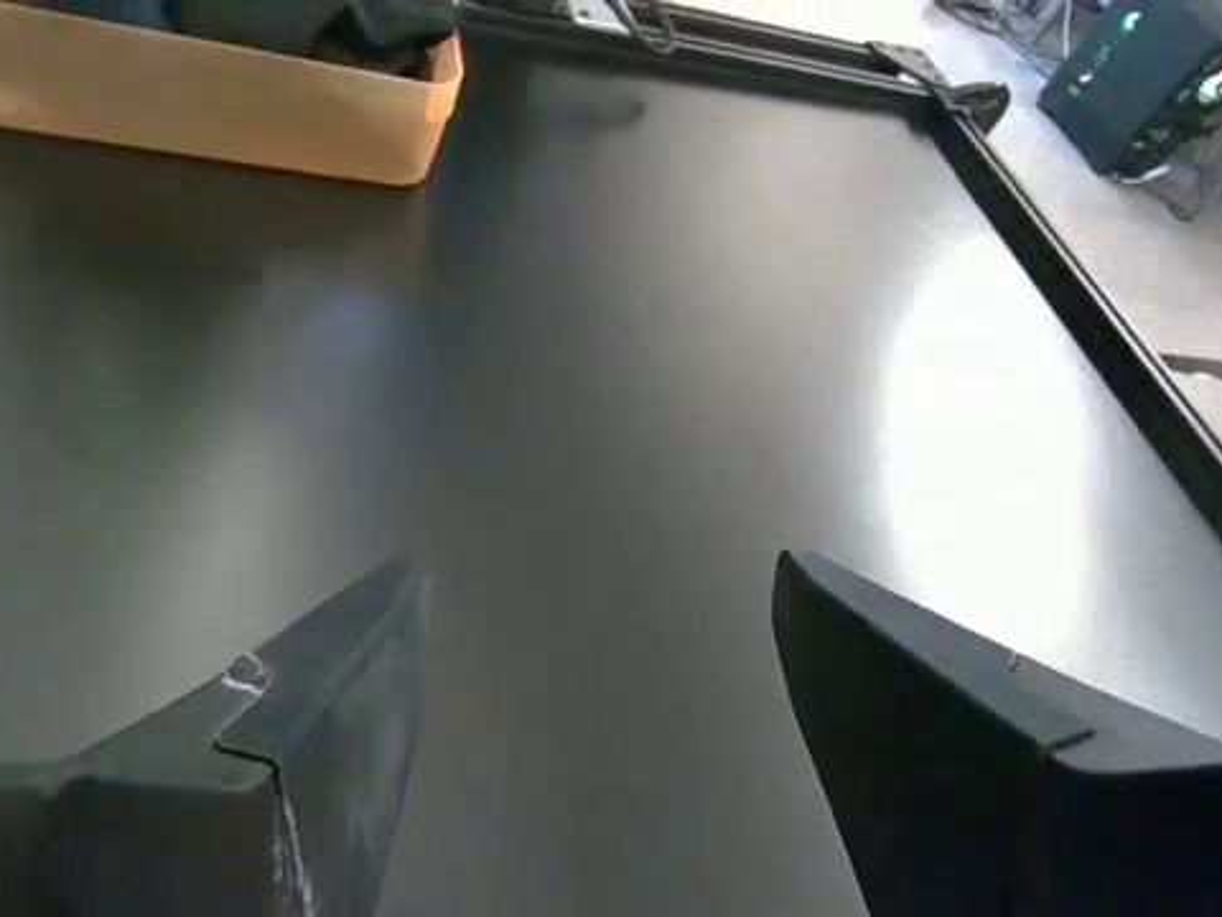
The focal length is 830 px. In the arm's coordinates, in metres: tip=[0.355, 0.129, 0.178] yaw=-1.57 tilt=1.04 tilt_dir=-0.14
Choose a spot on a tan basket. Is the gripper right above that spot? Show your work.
Tan basket: pixel (29, 67)
Going straight down, the gripper lands at: (438, 876)
Gap right in the picture ≈ -0.218 m
Gap up in the picture ≈ 0.312 m
Picture right, in the arm's axes = (cos(yaw), sin(yaw)) = (cos(-1.57), sin(-1.57)) = (0.001, -1.000)
Picture up, in the arm's axes = (-sin(yaw), cos(yaw)) = (1.000, 0.001)
Move = gap right · picture right + gap up · picture up = -0.218 · (0.001, -1.000) + 0.312 · (1.000, 0.001) = (0.312, 0.218) m
Goal = tip + move = (0.355, 0.129) + (0.312, 0.218) = (0.667, 0.347) m
Length of the move = √(0.312² + 0.218²) = 0.381 m
Lined up (within 0.02 m)? 0.381 ≥ 0.02, so no
